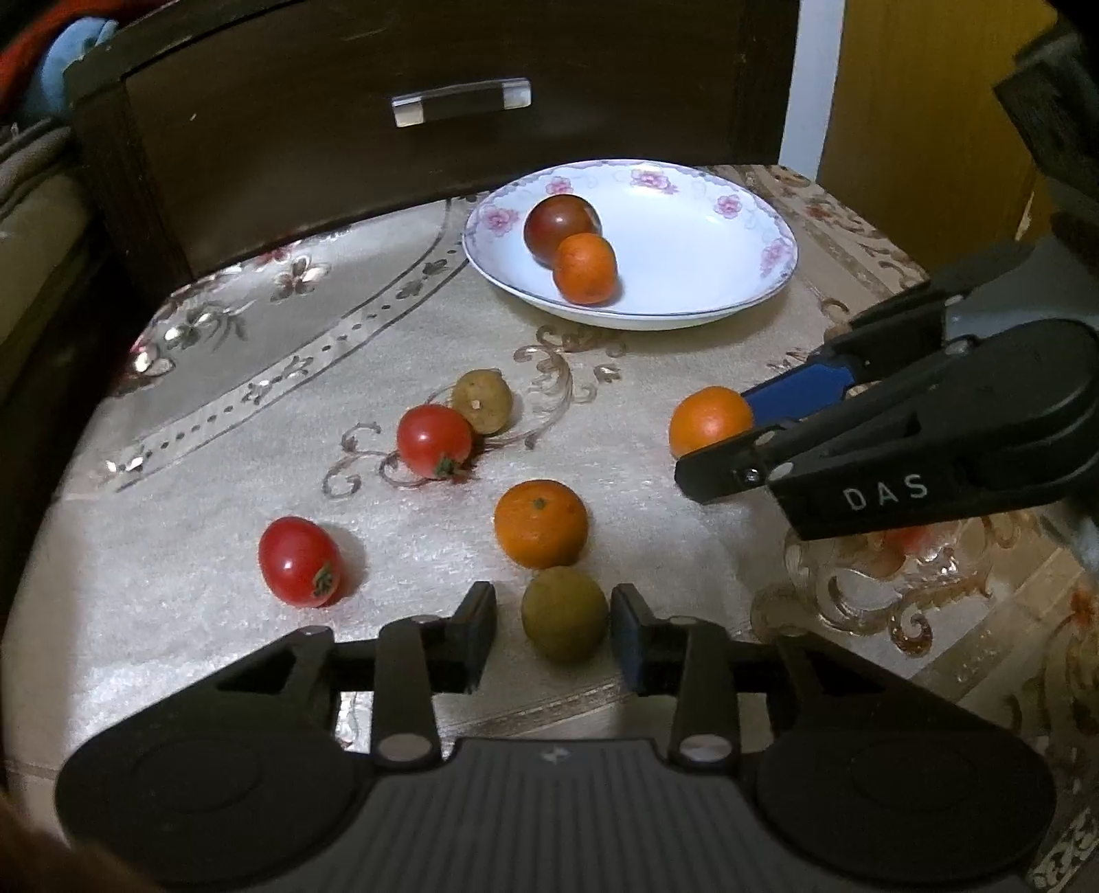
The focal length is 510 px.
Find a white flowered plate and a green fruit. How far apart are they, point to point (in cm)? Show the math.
White flowered plate: pixel (700, 246), depth ≈ 27.6 cm
Green fruit: pixel (567, 612), depth ≈ 14.0 cm
Offset in the image plane ≈ 19.5 cm
Depth offset = 27.6 − 14.0 = 13.6 cm
Straight-line distance = √(offset in the image plane² + depth offset²) = √(19.5² + 13.6²) = 23.8 cm
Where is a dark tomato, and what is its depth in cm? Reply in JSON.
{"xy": [555, 218], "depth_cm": 24.2}
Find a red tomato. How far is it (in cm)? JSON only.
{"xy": [299, 556], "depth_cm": 15.1}
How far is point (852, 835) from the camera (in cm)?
3.8
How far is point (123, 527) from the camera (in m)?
0.178
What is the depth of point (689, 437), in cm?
18.1
